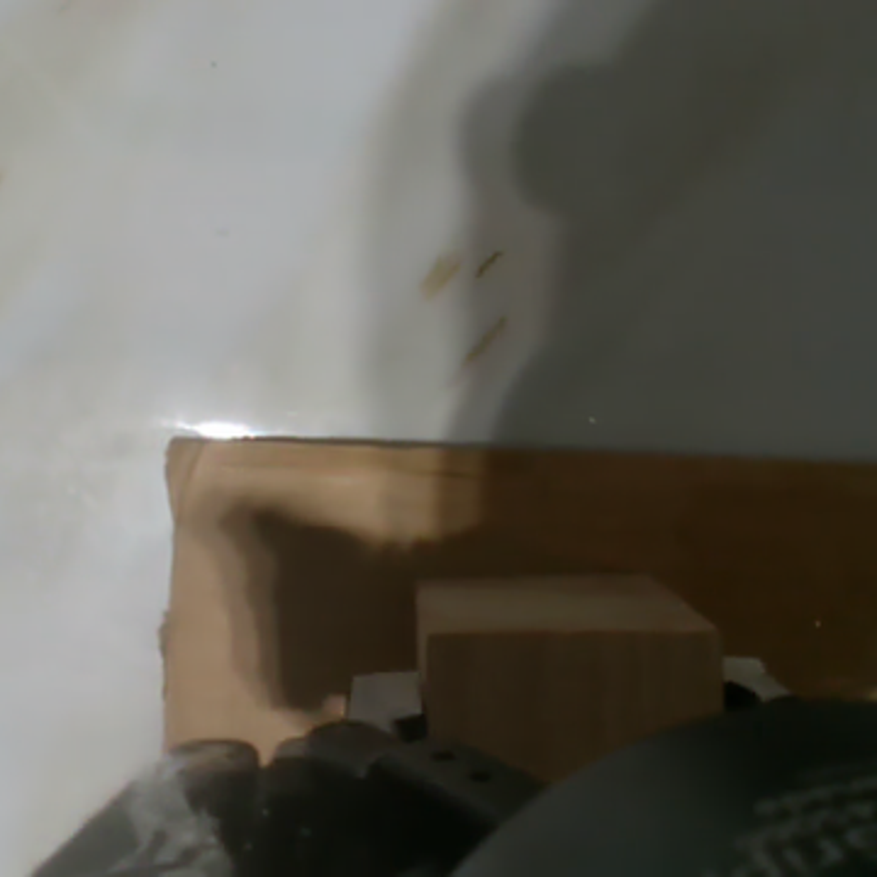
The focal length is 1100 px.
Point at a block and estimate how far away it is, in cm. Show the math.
Position in the image: (568, 661)
Edges: (425, 684), (719, 671)
Apparent size = sqrt((719 - 425)**2 + (684 - 671)**2) = 294 px
True size ~ 4.1 cm
Distance from the camera = focal length * true size / apparent size = 1100 * 4.1 / 294 = 15.3 cm
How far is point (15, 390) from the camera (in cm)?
23.5
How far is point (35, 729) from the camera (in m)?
0.240
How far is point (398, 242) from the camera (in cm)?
23.1
